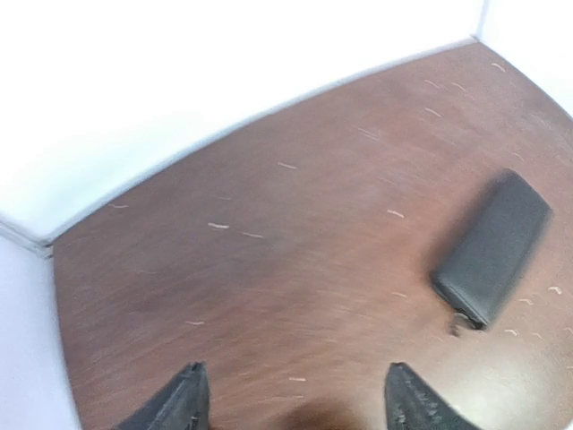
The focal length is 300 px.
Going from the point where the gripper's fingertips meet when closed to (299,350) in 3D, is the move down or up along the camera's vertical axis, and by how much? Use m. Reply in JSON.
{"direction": "down", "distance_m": 0.101}

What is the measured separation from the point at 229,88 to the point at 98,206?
1.098 ft

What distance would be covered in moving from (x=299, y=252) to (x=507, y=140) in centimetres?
42.3

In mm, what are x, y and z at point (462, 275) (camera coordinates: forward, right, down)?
(321, 203, 62)

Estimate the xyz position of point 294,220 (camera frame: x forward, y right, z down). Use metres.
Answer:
(0.426, 0.000, -0.005)

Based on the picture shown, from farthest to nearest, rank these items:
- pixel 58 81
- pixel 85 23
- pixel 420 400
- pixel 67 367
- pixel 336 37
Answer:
pixel 336 37, pixel 67 367, pixel 58 81, pixel 85 23, pixel 420 400

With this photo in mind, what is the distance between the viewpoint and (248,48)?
0.424 metres

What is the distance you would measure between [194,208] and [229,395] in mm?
284

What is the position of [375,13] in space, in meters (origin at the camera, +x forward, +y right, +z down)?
(0.459, 0.154, -0.395)

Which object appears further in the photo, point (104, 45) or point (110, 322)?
point (110, 322)

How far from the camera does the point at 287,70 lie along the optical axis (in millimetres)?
492

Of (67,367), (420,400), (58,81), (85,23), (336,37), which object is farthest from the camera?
(336,37)

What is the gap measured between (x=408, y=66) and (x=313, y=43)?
22.6 cm

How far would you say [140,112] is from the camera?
0.419 metres

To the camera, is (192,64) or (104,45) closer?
(104,45)

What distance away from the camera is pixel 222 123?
1.714 feet

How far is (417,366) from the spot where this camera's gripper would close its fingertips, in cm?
29.0

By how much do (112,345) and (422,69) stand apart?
769 millimetres

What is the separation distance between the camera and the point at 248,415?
1.037 feet

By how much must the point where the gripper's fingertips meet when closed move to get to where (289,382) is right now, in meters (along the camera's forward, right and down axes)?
(0.236, -0.006, 0.138)

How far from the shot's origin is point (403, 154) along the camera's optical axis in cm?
45.1

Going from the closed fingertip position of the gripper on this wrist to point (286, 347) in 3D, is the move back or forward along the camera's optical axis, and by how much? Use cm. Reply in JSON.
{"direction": "forward", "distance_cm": 25.7}

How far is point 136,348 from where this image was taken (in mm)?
371

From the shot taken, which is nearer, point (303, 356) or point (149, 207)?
point (303, 356)

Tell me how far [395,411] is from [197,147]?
527 millimetres

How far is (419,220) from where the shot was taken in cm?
39.7

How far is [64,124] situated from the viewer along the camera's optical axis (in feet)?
1.167
